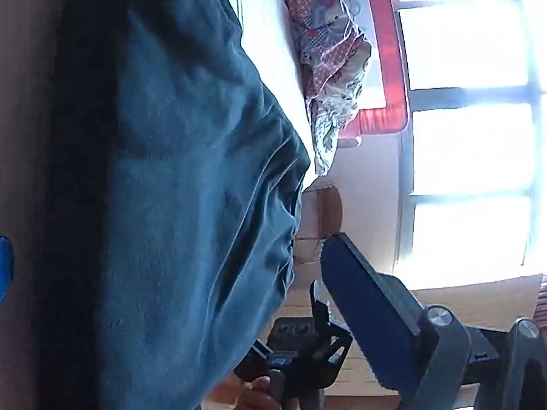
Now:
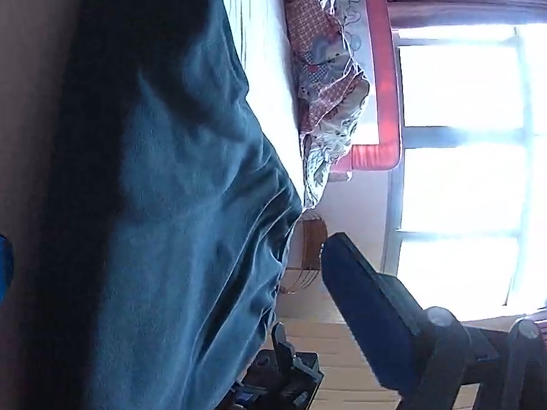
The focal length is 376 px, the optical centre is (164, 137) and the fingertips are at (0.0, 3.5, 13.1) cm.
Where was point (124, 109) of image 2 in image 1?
[117, 46]
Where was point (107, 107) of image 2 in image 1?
[101, 47]
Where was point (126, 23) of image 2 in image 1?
out of view
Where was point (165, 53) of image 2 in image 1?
out of view
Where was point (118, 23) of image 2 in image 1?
out of view
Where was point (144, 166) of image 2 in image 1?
[143, 100]
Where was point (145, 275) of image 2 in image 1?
[152, 215]
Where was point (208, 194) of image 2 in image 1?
[210, 135]
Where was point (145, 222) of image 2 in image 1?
[148, 157]
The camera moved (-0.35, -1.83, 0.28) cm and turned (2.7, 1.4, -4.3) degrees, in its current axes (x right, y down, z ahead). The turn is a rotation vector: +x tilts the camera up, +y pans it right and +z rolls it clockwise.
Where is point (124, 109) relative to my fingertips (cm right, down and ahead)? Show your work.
Match in image 1: (117, 46)
Lens distortion: small
Corrected for the turn = (117, 46) rotated by (-2.7, -1.4, 4.3) degrees = (114, 61)
Disparity in y = 61 − 109 = -48 px
Pixels from centre = 61 − 137 = -76 px
Depth = (focal length × move down − pixels from centre × move ahead) / disparity = (376 × (-1.83) − (-76) × 0.28) / (-48) = (-688.08 − (-21.28)) / (-48) = -666.8 / (-48) = 13.9 cm
Right of the camera = (x − centre x) × depth / focal length = (124 − 164) × 13.9 / 376 = -1.5 cm
Down from the camera = (y − centre y) × depth / focal length = (109 − 137) × 13.9 / 376 = -1.0 cm
From the fingertips = (right, down, depth) − fingertips = (-1.5, -1.0, 13.9) − (0.0, 3.5, 13.1) = (-1.5, -4.5, 0.8) cm
Between the fingers? no
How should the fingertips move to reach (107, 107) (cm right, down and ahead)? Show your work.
Match in image 1: (101, 47)
Lens distortion: small
Corrected for the turn = (101, 47) rotated by (-2.7, -1.4, 4.3) degrees = (98, 60)
Disparity in y = 60 − 107 = -47 px
Pixels from centre = 60 − 137 = -77 px
Depth = (focal length × move down − pixels from centre × move ahead) / disparity = (376 × (-1.83) − (-77) × 0.28) / (-47) = (-688.08 − (-21.56)) / (-47) = -666.52 / (-47) = 14.2 cm
Right of the camera = (x − centre x) × depth / focal length = (107 − 164) × 14.2 / 376 = -2.2 cm
Down from the camera = (y − centre y) × depth / focal length = (107 − 137) × 14.2 / 376 = -1.1 cm
From the fingertips = (right, down, depth) − fingertips = (-2.2, -1.1, 14.2) − (0.0, 3.5, 13.1) = (-2.2, -4.6, 1.1) cm
Between the fingers? no
